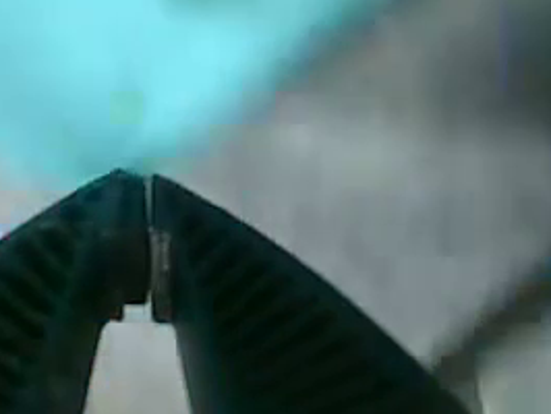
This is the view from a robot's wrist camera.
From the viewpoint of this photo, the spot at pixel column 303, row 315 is 11 centimetres away.
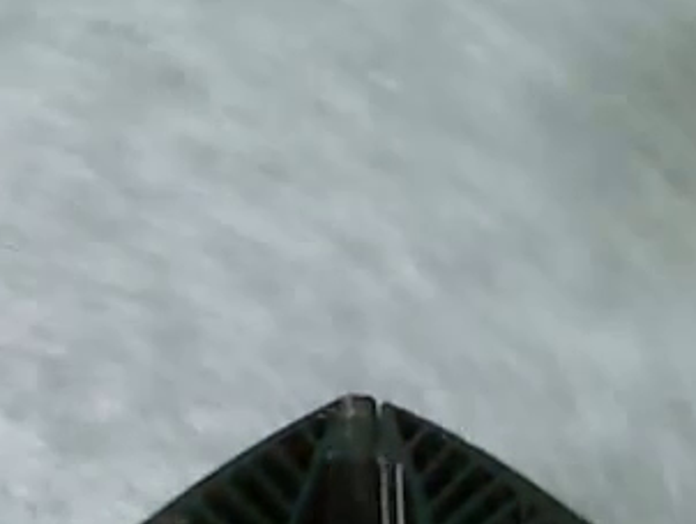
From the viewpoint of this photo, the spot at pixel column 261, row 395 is 20 centimetres away.
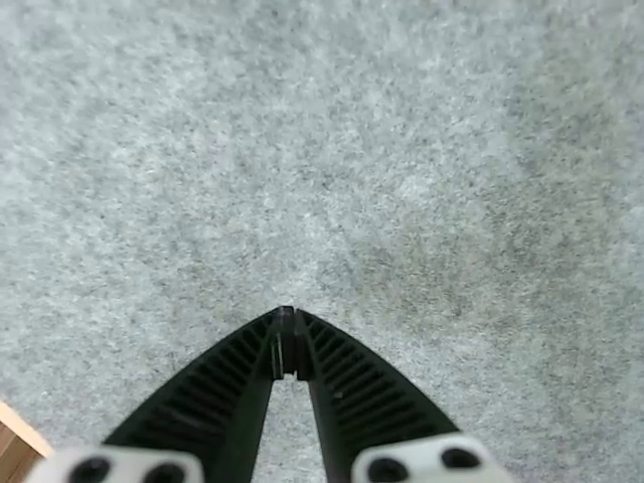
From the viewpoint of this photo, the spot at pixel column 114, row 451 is 8 centimetres away.
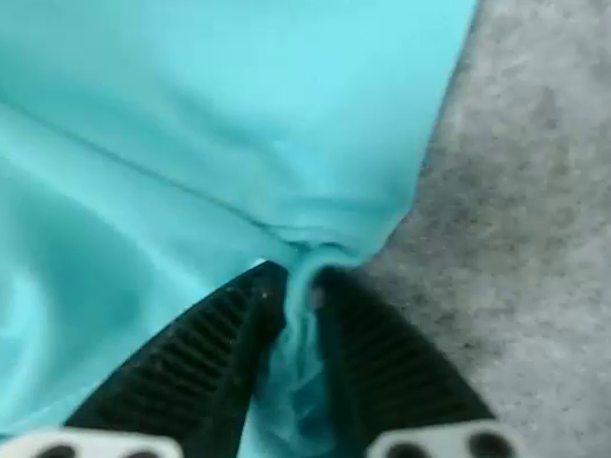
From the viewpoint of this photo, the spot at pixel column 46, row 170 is 13 centimetres away.
